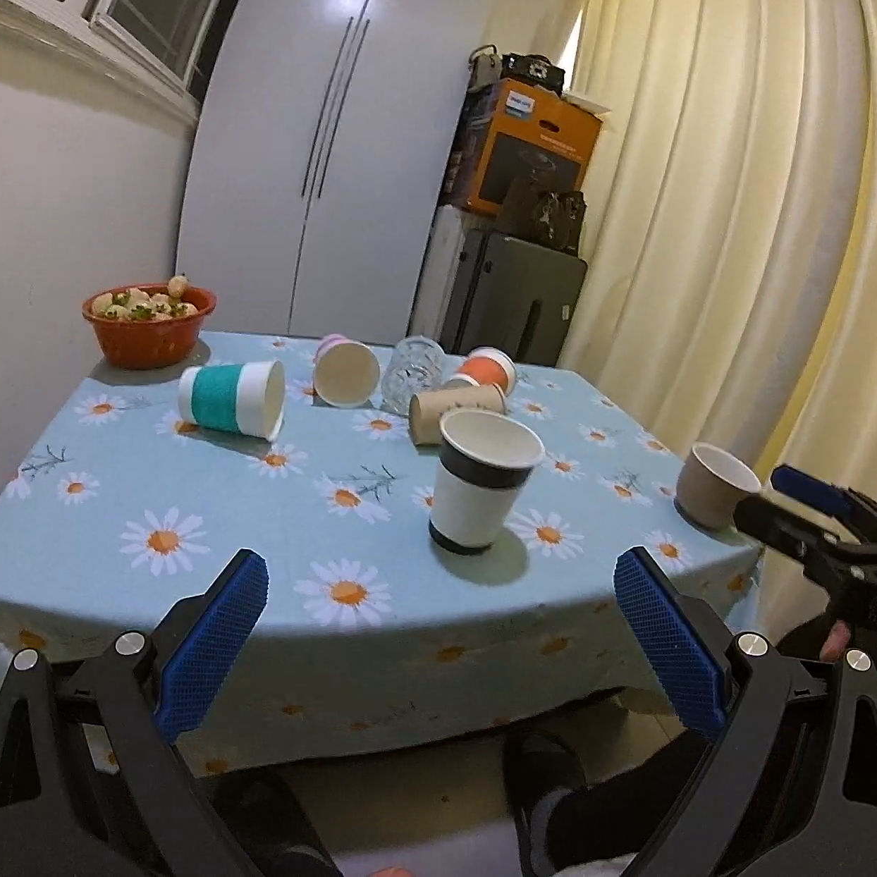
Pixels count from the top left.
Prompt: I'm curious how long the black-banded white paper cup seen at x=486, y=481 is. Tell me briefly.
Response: About 10.6cm.

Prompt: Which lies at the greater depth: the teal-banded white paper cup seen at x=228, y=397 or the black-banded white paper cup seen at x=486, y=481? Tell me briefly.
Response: Looks like the teal-banded white paper cup.

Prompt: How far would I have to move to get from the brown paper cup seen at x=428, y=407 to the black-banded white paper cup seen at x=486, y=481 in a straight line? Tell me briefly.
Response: roughly 15.9cm

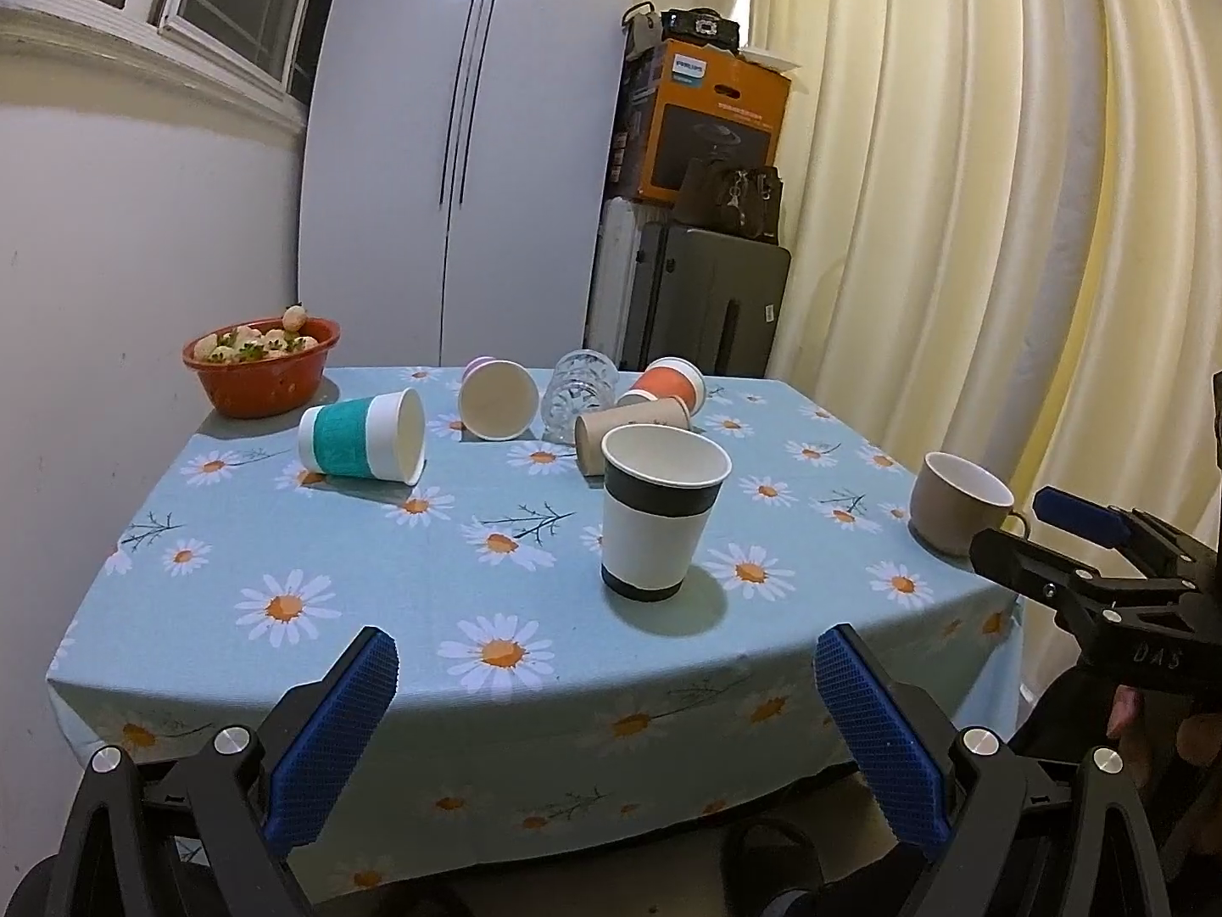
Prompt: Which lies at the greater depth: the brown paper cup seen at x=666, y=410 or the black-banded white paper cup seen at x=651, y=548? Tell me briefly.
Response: Looks like the brown paper cup.

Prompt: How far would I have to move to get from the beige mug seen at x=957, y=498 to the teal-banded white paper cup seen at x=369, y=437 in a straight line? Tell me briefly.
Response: roughly 47.9cm

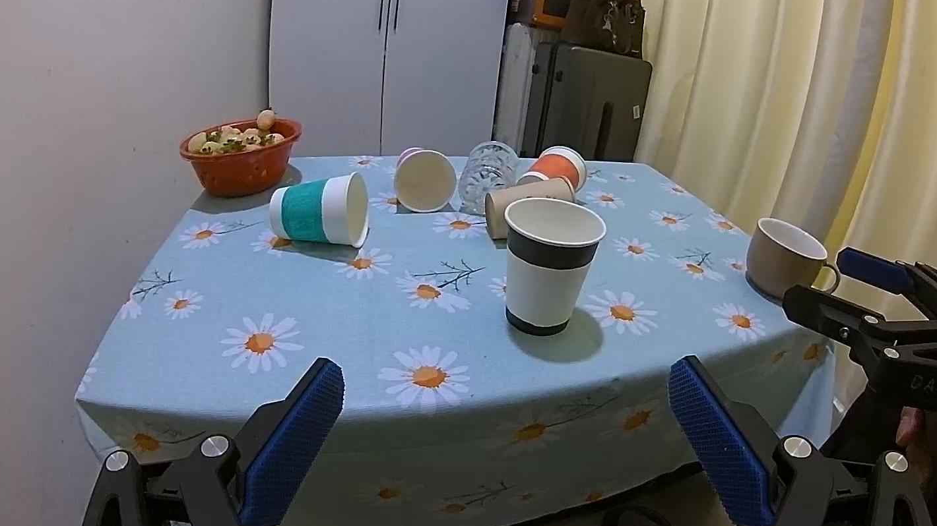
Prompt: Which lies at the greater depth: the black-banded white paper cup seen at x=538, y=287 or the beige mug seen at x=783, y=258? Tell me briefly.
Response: Looks like the beige mug.

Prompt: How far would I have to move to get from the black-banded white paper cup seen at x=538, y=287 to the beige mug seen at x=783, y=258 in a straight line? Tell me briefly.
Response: roughly 29.7cm

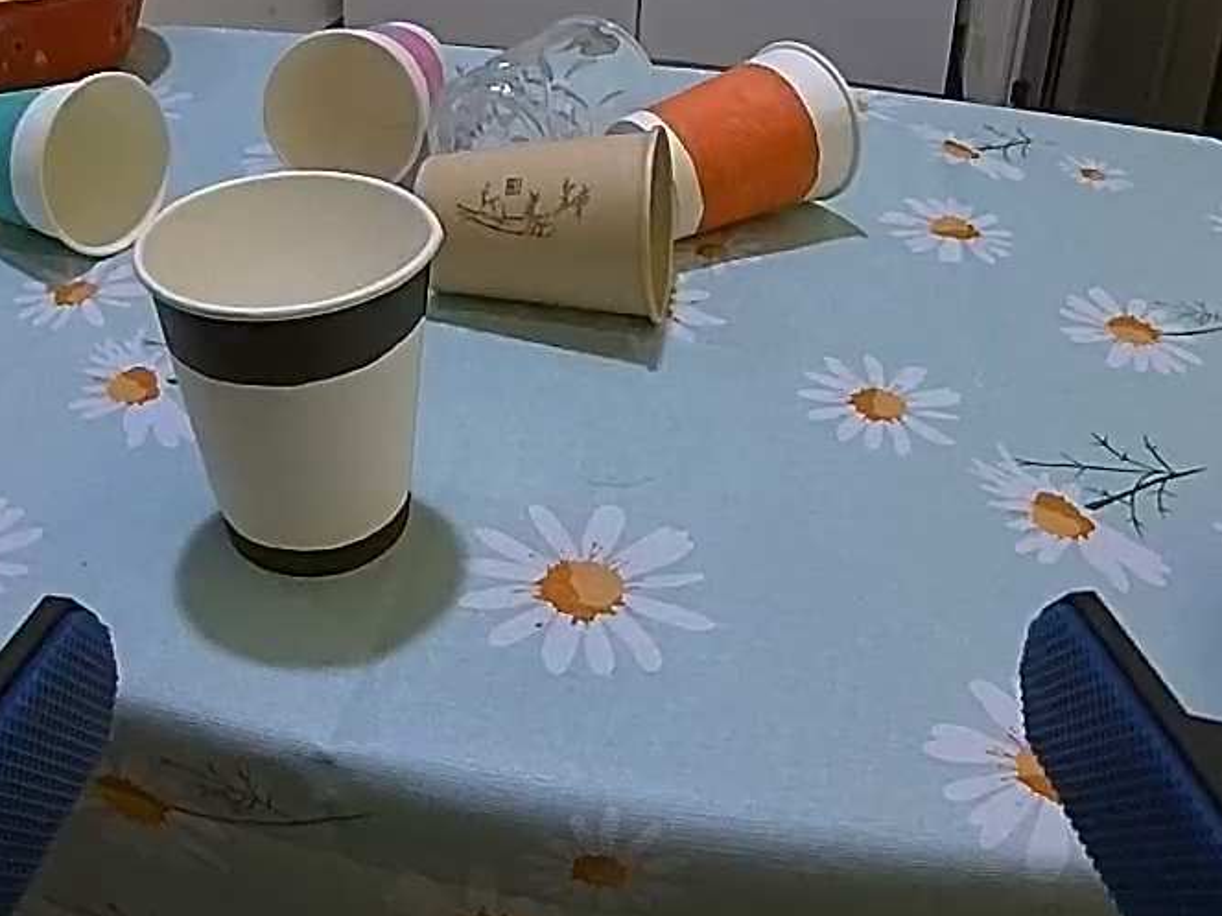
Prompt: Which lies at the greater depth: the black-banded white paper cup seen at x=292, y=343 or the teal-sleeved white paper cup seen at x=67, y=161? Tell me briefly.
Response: Looks like the teal-sleeved white paper cup.

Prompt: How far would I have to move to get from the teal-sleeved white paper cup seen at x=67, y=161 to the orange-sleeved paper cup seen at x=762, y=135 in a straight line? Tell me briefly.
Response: roughly 28.2cm

